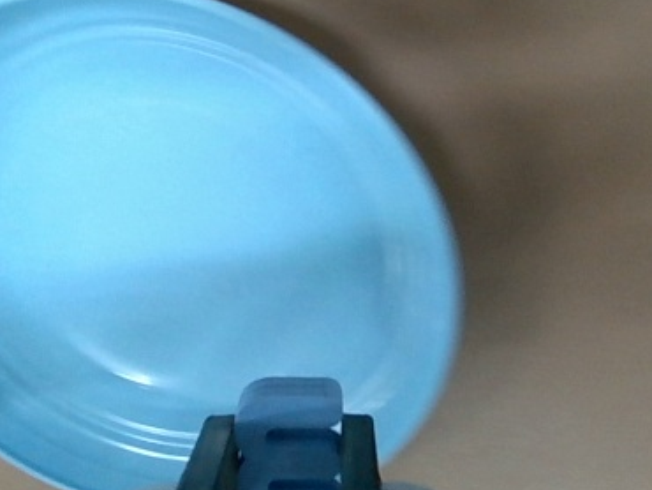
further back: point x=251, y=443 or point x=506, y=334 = point x=506, y=334
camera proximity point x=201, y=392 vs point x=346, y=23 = point x=346, y=23
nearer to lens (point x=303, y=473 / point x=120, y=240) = point x=303, y=473
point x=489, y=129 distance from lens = 20.4 cm
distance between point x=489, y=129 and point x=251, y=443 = 11.3 cm
